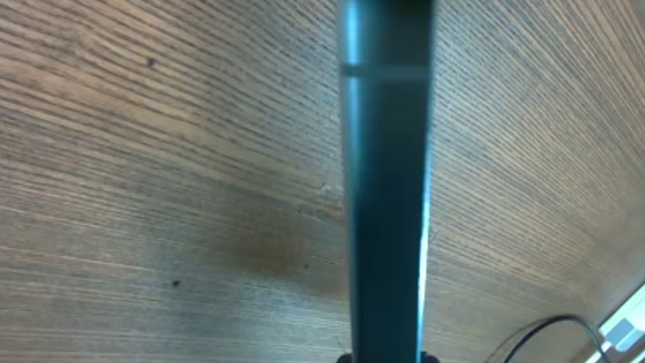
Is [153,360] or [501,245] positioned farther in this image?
[501,245]

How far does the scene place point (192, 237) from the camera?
0.21 metres

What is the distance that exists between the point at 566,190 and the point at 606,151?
34mm

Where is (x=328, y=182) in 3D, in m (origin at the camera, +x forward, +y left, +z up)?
(0.219, -0.003, 0.000)

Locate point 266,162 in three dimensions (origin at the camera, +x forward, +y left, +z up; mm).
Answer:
(200, 20, 7)

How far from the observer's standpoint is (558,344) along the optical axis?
1.547 feet

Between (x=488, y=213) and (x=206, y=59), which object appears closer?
(x=206, y=59)

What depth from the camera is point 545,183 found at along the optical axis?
29.2 centimetres

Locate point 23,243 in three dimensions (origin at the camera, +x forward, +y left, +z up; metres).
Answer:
(0.179, 0.094, -0.020)

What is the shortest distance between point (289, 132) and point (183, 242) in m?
0.06

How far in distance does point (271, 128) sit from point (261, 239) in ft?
0.17

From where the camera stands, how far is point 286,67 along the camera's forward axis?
180mm

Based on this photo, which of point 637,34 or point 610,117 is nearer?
point 637,34

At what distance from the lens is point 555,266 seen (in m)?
0.36

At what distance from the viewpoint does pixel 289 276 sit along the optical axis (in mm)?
244

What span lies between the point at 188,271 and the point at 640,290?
0.46m

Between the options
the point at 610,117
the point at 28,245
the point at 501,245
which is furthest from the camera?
the point at 501,245

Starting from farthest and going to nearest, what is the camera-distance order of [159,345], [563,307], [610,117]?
[563,307] > [610,117] > [159,345]

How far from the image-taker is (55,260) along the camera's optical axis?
18.8cm

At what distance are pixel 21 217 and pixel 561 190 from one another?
0.27 m

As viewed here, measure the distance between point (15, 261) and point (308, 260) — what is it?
11.2cm

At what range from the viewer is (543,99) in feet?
0.81

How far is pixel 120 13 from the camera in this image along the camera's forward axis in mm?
150
